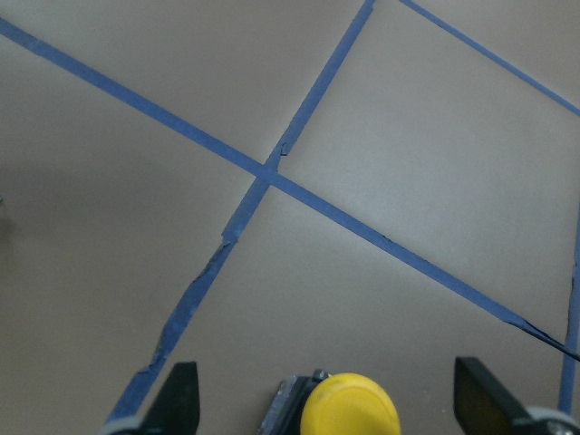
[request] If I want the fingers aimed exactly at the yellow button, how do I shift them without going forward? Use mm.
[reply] right 8, down 7
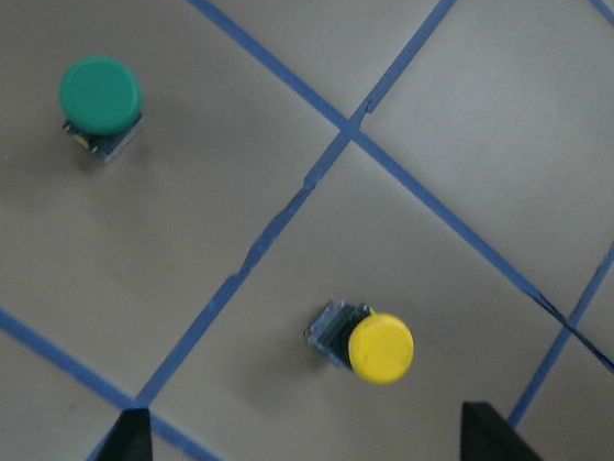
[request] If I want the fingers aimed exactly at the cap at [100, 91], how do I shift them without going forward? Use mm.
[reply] left 91, up 115
